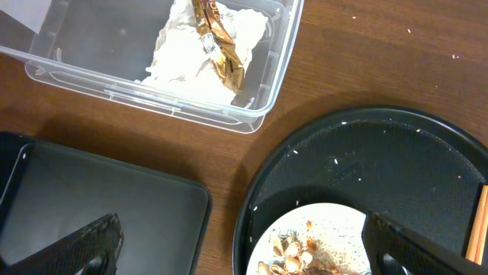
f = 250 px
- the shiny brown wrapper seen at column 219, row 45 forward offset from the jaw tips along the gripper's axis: 0.24 meters
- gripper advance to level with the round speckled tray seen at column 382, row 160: 0.20 meters
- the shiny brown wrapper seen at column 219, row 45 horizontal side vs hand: Left
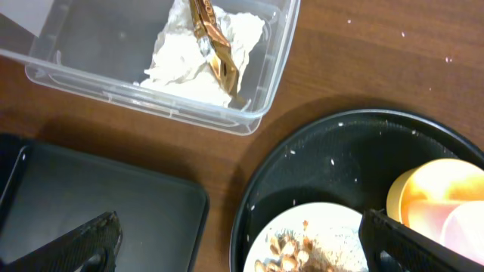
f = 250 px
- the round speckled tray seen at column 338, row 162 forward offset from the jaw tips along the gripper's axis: 0.20 meters
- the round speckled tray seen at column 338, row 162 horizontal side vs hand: Right
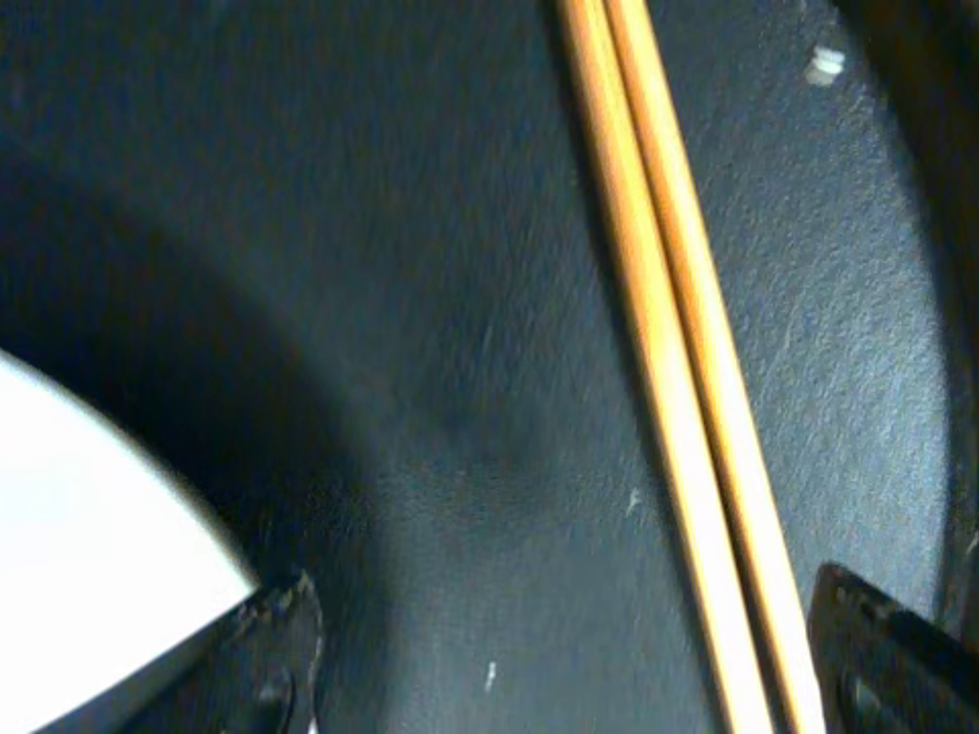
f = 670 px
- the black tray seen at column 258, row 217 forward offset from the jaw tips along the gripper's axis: 0.05 meters
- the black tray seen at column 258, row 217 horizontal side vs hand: Left
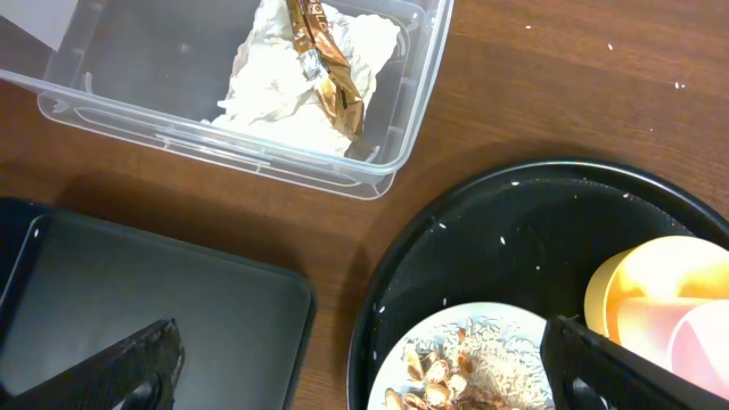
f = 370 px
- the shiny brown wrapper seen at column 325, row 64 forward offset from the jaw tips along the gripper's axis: 0.25 meters
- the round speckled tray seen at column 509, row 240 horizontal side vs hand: Right
